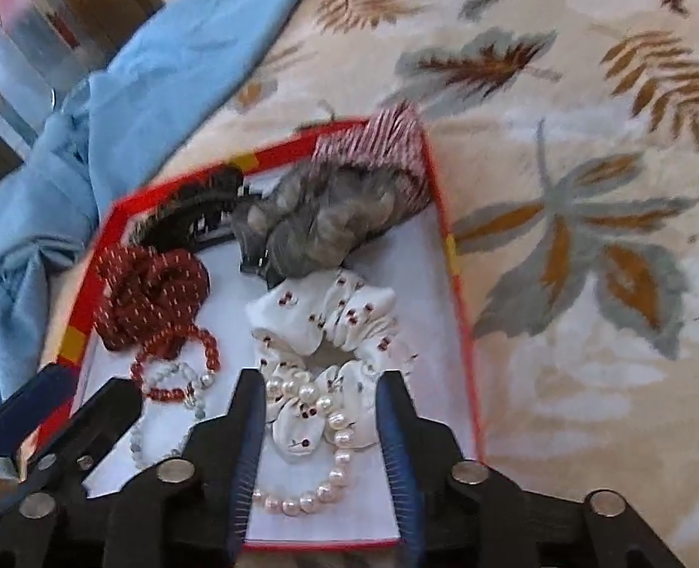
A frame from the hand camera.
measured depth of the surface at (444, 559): 6.7cm
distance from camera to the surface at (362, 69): 39.9cm
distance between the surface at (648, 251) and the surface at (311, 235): 17.8cm
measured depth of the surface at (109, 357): 28.8cm
